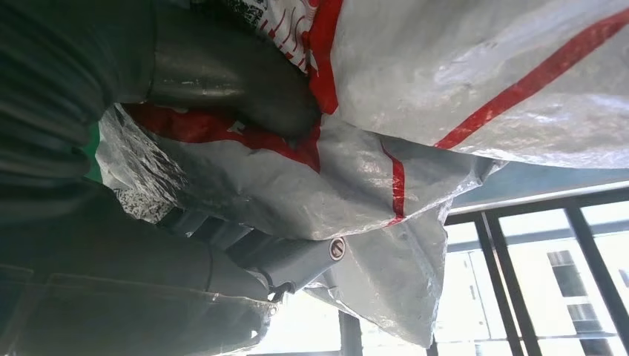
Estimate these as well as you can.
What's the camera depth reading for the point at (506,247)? 1.92 m
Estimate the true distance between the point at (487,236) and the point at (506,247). 0.12 m
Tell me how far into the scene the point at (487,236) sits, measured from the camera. 1.98 m
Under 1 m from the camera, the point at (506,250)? No
